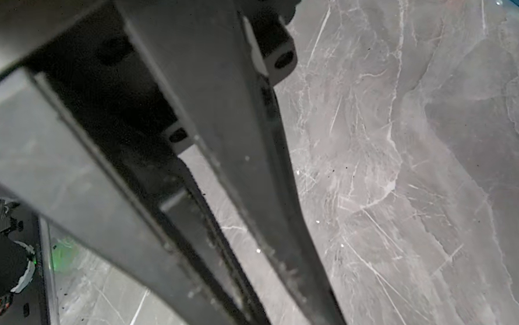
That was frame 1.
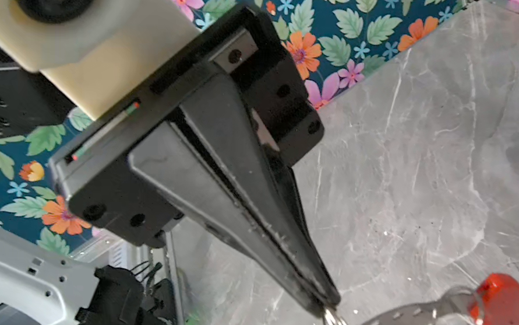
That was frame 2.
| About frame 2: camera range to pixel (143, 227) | 17.8 cm |
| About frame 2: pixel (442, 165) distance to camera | 51.3 cm |
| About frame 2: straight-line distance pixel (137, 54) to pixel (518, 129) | 51.8 cm |
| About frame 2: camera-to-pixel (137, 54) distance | 14.7 cm |
